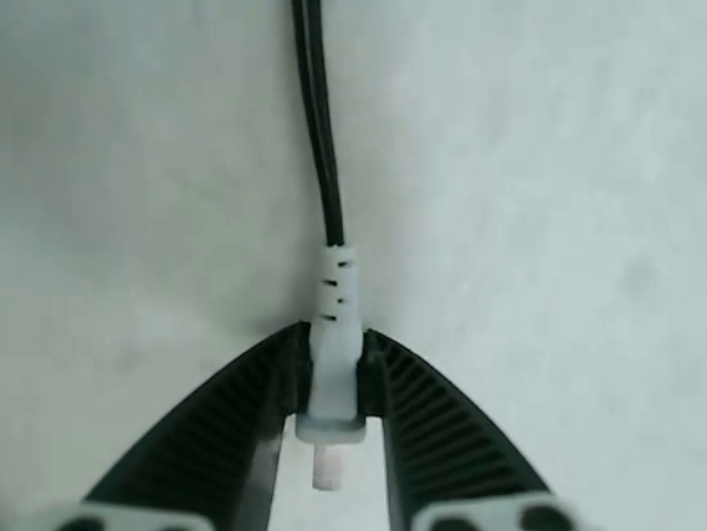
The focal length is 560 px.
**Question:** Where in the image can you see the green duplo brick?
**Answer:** There isn't a green duplo brick in this view.

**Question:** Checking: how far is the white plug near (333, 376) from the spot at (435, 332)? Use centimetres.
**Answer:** A straight line from the white plug near (333, 376) to the spot at (435, 332) would be 2.7 cm long.

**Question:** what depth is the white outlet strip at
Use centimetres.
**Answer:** I don't see the white outlet strip anywhere in the frame.

